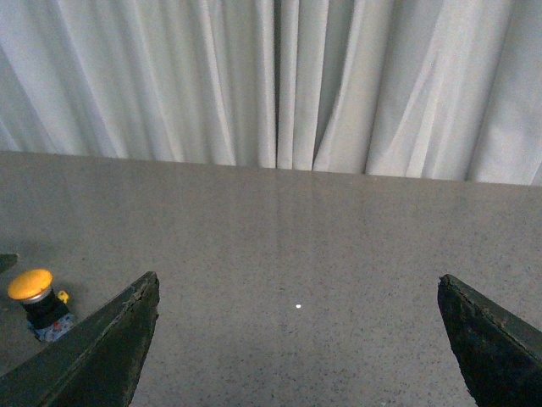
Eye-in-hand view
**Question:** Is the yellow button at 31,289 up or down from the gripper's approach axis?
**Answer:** down

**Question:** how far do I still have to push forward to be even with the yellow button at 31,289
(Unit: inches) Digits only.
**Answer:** 6.4

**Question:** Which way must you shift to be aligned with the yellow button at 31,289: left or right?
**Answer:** left

